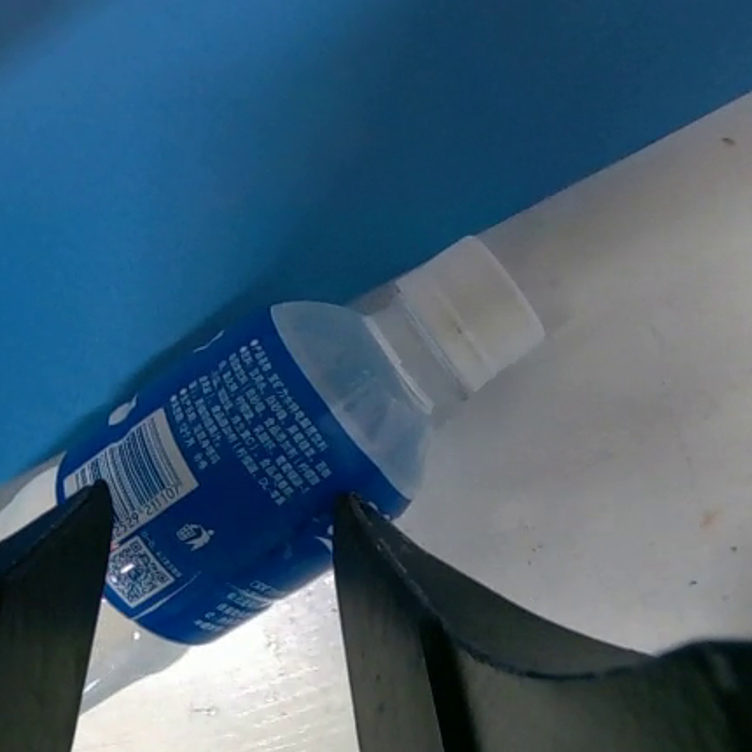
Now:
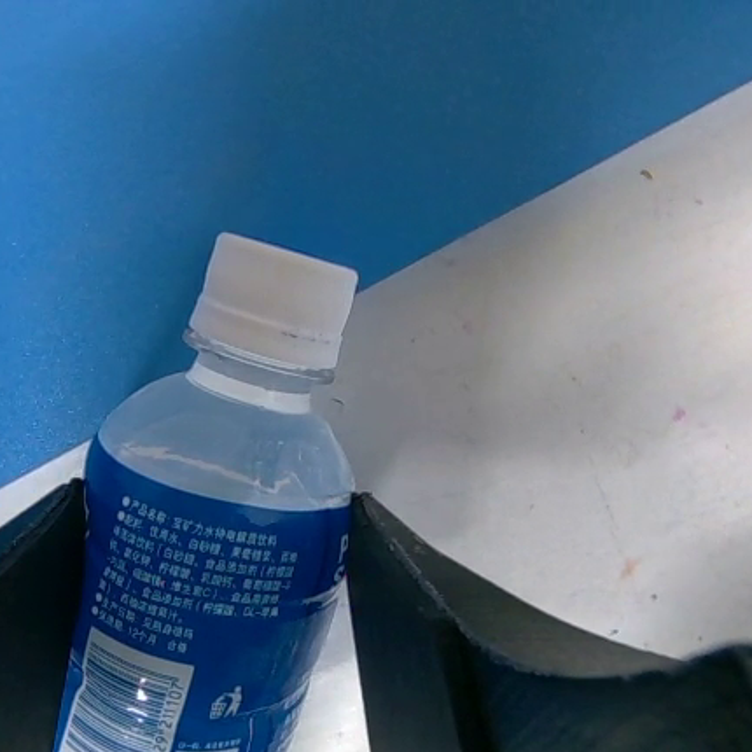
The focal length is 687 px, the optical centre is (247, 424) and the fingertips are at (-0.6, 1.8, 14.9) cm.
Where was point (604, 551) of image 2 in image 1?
[683, 502]
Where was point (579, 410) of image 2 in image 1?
[660, 363]
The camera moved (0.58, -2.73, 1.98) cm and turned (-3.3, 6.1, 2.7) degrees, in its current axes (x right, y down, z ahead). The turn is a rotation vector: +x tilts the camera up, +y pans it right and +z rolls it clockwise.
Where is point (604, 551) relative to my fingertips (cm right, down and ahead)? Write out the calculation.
In image 1: (683, 502)
Lens distortion: small
Without the rotation = (683, 502) rotated by (3.3, -6.1, -2.7) degrees = (587, 441)
Shift in y = 441 - 551 = -110 px
Pixels from centre = 441 - 424 = 17 px
Depth = (focal length × move down - pixels from centre × move ahead) / shift = (687 × (-2.73) - 17 × 1.98) / (-110) = (-1875.51 - 33.66) / (-110) = -1909.17 / (-110) = 17.4 cm
Right of the camera = (x - centre x) × depth / focal length = (604 - 247) × 17.4 / 687 = 9.0 cm
Down from the camera = (y - centre y) × depth / focal length = (551 - 424) × 17.4 / 687 = 3.2 cm
From the fingertips = (right, down, depth) - fingertips = (9.0, 3.2, 17.4) - (-0.6, 1.8, 14.9) = (9.6, 1.4, 2.5) cm
Is that point where the fingertips would close? no
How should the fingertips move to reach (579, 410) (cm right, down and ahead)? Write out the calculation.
In image 1: (660, 363)
Lens distortion: small
Without the rotation = (660, 363) rotated by (3.3, -6.1, -2.7) degrees = (565, 310)
Shift in y = 310 - 410 = -100 px
Pixels from centre = 310 - 424 = -114 px
Depth = (focal length × move down - pixels from centre × move ahead) / shift = (687 × (-2.73) - (-114) × 1.98) / (-100) = (-1875.51 - (-225.72)) / (-100) = -1649.79 / (-100) = 16.5 cm
Right of the camera = (x - centre x) × depth / focal length = (579 - 247) × 16.5 / 687 = 8.0 cm
Down from the camera = (y - centre y) × depth / focal length = (410 - 424) × 16.5 / 687 = -0.3 cm
From the fingertips = (right, down, depth) - fingertips = (8.0, -0.3, 16.5) - (-0.6, 1.8, 14.9) = (8.6, -2.1, 1.6) cm
Is that point where the fingertips would close? no
